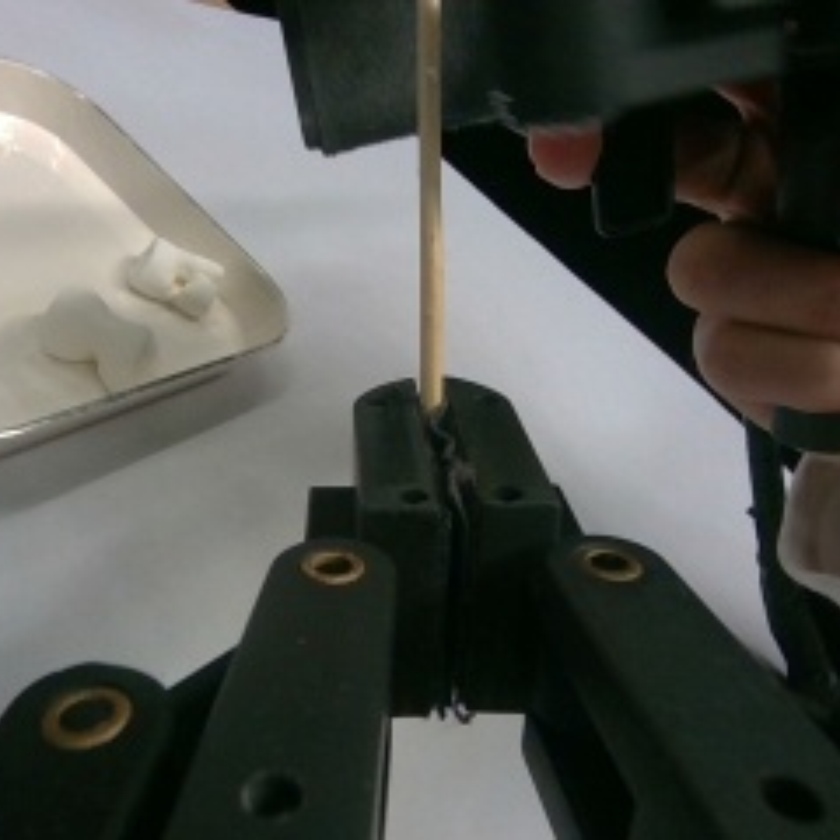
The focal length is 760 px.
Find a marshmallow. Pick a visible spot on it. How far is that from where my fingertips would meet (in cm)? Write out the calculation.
Where the fingertips would meet: at (418, 471), depth ≈ 11.4 cm
Marshmallow: at (89, 334), depth ≈ 22.3 cm
Ahead = object depth - fingertip depth = 22.3 - 11.4 = 10.9 cm
Right of the fingertips ≈ -8.7 cm
Down from the fingertips ≈ -3.3 cm
Total distance = sqrt(ahead^2 + right^2 + down^2) = sqrt(10.9^2 + (-8.7)^2 + (-3.3)^2) = 14.3 cm
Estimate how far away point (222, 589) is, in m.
0.190
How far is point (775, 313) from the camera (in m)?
0.156
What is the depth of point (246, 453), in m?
0.229
